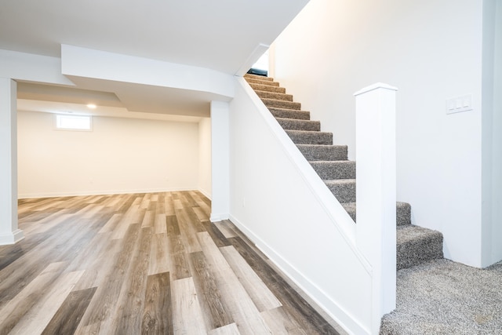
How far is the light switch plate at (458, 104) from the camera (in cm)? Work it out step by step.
Edge pixels: (445, 107), (472, 101)
True size ≈ 19.1 cm
Size in the image = √((472 − 445)² + (107 − 101)²) = 28 px
Focal length ≈ 200 px
Depth = focal length × true size / size in the image = 200 × 19.1 / 28 = 136.4 cm
